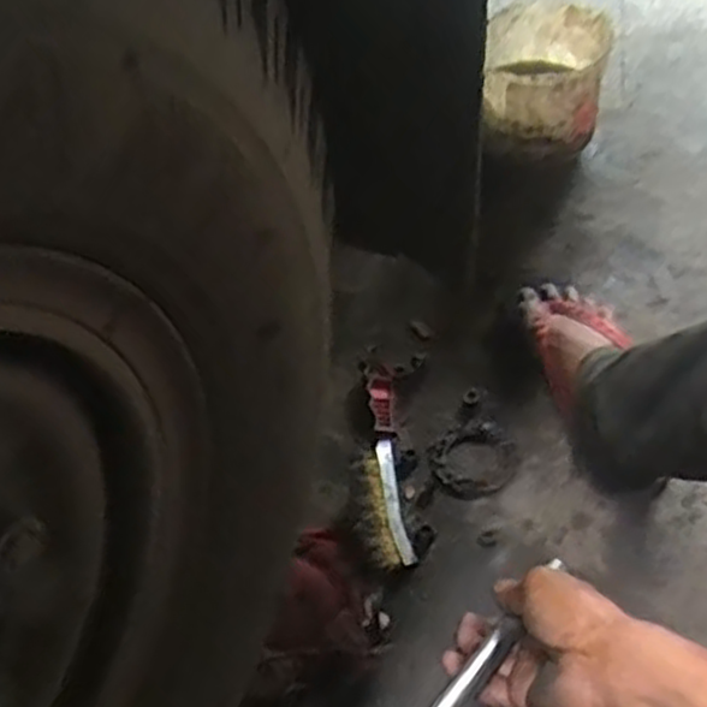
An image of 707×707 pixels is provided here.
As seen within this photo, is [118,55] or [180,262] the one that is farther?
[180,262]

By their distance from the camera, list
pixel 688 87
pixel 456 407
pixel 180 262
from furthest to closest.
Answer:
pixel 688 87, pixel 456 407, pixel 180 262

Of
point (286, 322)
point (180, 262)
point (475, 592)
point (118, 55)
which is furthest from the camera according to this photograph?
point (475, 592)

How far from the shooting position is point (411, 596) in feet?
2.65

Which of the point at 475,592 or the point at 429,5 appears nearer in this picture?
the point at 429,5

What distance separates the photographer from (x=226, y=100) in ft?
1.28

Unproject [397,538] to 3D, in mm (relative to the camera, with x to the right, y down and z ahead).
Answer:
(40, 170, 834)

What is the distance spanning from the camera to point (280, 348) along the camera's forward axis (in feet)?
1.76

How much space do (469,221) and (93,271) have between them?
35.8cm

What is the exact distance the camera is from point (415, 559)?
825 mm

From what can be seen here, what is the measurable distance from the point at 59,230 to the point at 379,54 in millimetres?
304

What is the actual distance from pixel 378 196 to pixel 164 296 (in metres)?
0.28

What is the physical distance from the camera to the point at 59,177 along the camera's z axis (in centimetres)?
32.7

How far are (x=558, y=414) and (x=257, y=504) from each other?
15.26 inches

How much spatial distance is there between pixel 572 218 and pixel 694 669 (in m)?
0.71

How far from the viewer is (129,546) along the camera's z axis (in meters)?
0.54

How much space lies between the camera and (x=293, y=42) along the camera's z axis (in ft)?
1.58

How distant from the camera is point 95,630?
0.54 metres

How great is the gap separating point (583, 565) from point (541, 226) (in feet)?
1.38

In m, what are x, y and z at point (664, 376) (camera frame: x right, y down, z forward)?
(0.232, 0.018, 0.683)

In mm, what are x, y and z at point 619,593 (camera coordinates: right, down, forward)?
(238, 214, 814)

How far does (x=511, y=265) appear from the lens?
1.08 m
